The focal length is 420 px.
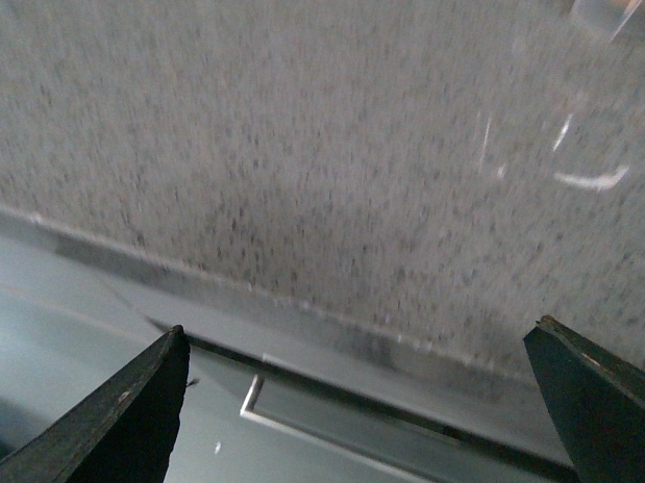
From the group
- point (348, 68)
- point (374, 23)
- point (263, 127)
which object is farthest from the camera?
point (374, 23)

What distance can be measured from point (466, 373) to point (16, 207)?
20.1 cm

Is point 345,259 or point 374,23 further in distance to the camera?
point 374,23

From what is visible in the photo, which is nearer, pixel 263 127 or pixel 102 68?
pixel 263 127

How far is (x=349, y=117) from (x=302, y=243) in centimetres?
7.5

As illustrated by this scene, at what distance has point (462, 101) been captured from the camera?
208 mm

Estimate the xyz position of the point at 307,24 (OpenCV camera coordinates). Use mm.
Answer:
(-9, -130, 250)

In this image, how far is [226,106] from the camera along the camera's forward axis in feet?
0.693

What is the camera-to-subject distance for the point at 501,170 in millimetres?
183

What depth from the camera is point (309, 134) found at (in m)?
0.199

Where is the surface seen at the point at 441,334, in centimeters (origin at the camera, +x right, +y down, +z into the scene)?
(4.1, 3.2, 14.3)

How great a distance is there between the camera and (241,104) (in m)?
0.212

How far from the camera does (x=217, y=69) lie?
0.750 feet

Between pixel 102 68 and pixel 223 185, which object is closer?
pixel 223 185

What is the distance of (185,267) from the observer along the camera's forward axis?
6.46 inches

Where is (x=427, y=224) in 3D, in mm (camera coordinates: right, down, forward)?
(42, -7, 168)

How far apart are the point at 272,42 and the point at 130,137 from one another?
0.327 feet

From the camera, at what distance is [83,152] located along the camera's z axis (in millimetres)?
198

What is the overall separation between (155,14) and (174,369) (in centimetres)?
25.6

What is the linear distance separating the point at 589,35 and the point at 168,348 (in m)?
0.263

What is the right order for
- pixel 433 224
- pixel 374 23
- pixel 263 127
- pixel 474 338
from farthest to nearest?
pixel 374 23, pixel 263 127, pixel 433 224, pixel 474 338

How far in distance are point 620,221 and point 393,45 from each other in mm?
147

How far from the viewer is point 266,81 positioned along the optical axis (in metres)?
0.221
